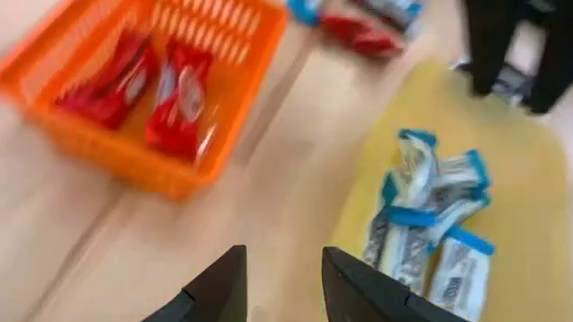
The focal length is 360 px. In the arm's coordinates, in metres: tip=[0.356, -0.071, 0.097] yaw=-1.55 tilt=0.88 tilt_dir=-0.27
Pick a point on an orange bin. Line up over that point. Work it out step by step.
Orange bin: at (143, 88)
Spot straight below the gripper: (211, 316)
Gap right in the image ≈ -0.058 m
Gap up in the image ≈ 0.137 m
Image right, in the arm's axes = (cos(yaw), sin(yaw)) = (cos(-1.55), sin(-1.55)) = (0.021, -1.000)
Image up, in the arm's axes = (-sin(yaw), cos(yaw)) = (1.000, 0.021)
Move = gap right × image right + gap up × image up = -0.058 × (0.021, -1.000) + 0.137 × (1.000, 0.021) = (0.136, 0.061) m
New position = tip + move = (0.356, -0.071) + (0.136, 0.061) = (0.492, -0.010) m
Length of the move = √(0.136² + 0.061²) = 0.149 m
Lined up already (within 0.02 m)? 0.149 ≥ 0.02, so no
